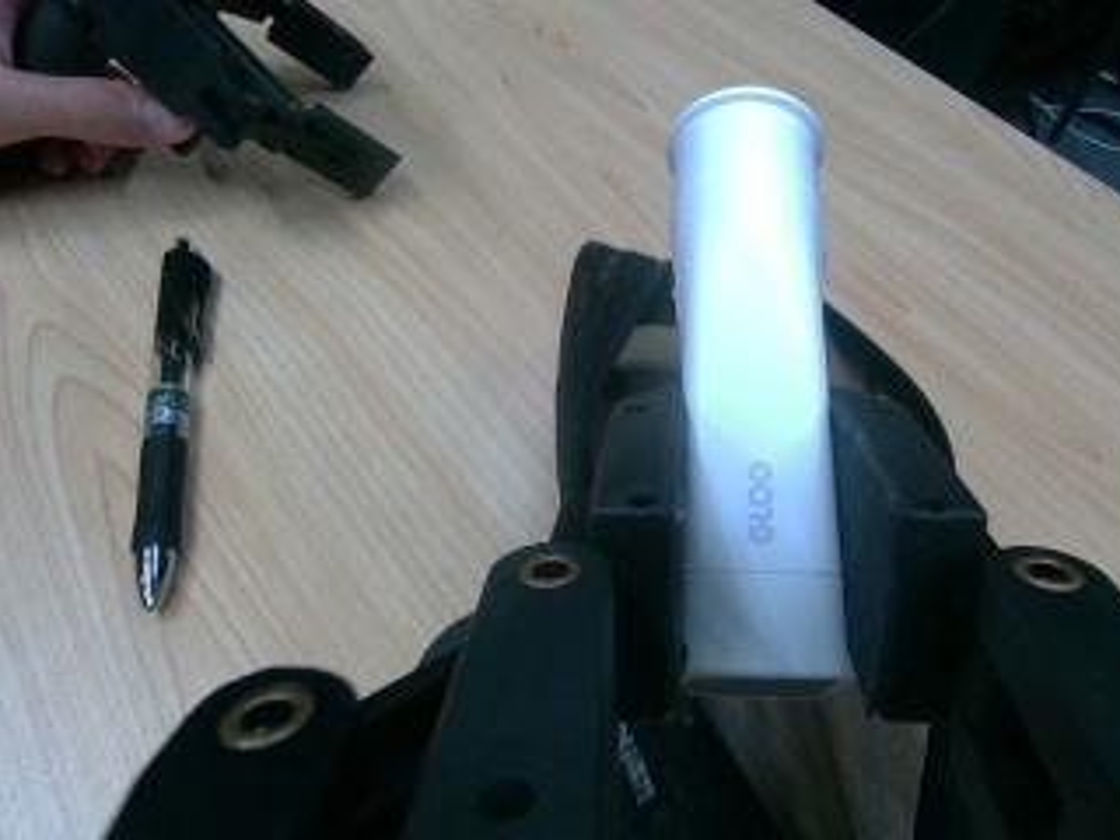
(1) Determine whether the white glue stick at (750, 351) is narrower than 0.043 meters.
[A] Yes
[B] No
Solution: [A] Yes
(2) Is it the black pouch at (593, 351) or the white glue stick at (750, 351) that's closer to the camera?
[A] the white glue stick
[B] the black pouch
Solution: [A] the white glue stick
